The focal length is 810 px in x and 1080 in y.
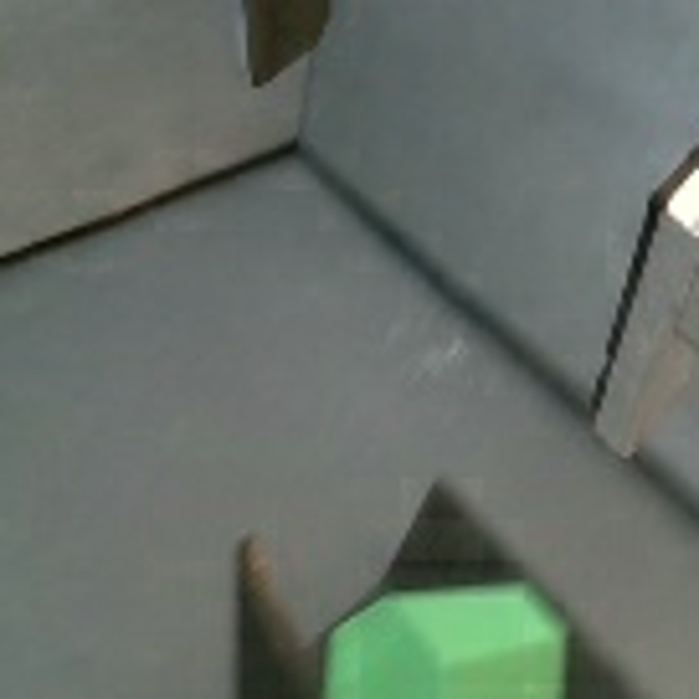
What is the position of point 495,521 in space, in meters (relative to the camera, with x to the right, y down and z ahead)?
(0.069, 0.061, 0.375)

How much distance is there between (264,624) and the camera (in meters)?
0.252

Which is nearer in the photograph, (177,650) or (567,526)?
(177,650)

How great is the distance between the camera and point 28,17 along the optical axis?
461mm

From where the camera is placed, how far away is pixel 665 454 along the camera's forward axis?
397 millimetres

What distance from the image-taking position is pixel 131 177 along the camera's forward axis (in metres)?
0.488

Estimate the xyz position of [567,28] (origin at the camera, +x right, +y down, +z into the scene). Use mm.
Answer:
(132, -145, 479)

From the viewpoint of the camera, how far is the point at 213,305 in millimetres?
451

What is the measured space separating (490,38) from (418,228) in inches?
4.00

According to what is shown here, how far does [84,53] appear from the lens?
0.478m

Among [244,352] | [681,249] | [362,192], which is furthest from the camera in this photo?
[362,192]

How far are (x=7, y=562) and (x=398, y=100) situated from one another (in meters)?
0.319

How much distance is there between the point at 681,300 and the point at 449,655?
13.1 cm

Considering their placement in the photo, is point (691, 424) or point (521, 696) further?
point (691, 424)

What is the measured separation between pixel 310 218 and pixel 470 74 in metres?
0.121

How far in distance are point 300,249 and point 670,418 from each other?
0.744 feet

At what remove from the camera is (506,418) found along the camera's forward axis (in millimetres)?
420

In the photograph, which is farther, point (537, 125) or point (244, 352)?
point (537, 125)

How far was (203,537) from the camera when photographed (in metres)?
0.352

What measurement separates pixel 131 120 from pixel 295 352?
15.7 cm

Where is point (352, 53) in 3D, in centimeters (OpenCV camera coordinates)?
(0.2, -15.2, 55.3)

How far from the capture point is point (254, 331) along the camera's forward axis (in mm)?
441

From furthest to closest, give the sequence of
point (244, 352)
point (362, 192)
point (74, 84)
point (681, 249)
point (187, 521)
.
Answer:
1. point (362, 192)
2. point (74, 84)
3. point (244, 352)
4. point (187, 521)
5. point (681, 249)
